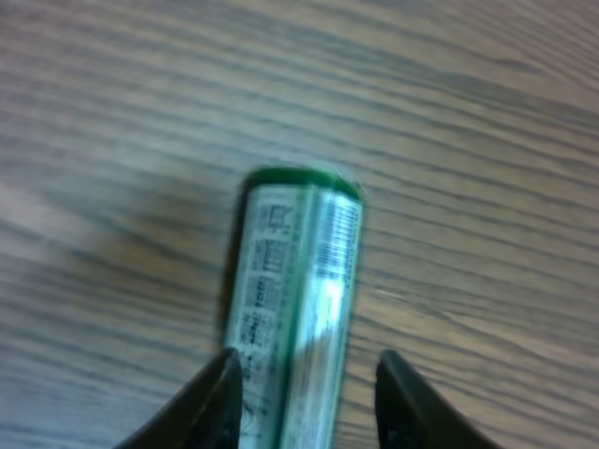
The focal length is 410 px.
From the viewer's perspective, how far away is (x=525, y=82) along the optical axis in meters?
0.18

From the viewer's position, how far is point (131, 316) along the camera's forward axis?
0.455 feet

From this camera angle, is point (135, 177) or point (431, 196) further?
point (431, 196)

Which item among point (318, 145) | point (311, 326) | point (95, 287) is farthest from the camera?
point (318, 145)

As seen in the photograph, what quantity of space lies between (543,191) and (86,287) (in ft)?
0.63

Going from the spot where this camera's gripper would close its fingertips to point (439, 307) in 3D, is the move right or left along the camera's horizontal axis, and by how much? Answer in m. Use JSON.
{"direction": "right", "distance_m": 0.057}

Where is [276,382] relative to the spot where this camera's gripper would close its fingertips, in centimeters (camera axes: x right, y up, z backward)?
(-0.8, -0.9, -1.7)

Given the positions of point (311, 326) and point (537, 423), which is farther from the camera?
point (537, 423)

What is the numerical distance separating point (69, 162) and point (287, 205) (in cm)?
7.6

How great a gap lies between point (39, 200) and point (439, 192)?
0.15m

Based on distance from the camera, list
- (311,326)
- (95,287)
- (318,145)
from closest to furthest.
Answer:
(311,326)
(95,287)
(318,145)

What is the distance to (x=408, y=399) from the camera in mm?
68

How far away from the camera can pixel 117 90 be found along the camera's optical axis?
0.14m

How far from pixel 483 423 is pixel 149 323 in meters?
0.14

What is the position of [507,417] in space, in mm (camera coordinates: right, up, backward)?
(91, -85, -175)

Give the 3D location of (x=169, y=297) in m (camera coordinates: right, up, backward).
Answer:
(-0.045, -0.025, -0.142)

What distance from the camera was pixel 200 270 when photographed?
0.14 metres

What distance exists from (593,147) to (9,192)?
0.24 m

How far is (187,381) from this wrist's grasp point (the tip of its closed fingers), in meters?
0.07

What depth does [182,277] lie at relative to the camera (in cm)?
14.3

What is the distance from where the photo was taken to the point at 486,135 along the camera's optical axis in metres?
0.18

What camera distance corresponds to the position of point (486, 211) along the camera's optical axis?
6.89 inches

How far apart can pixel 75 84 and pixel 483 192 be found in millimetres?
164

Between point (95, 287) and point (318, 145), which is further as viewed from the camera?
point (318, 145)

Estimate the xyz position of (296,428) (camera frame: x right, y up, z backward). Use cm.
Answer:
(-0.1, -5.6, -11.1)

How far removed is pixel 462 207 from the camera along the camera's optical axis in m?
0.17

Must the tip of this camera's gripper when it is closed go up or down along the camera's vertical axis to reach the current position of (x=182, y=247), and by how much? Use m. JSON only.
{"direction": "up", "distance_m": 0.026}
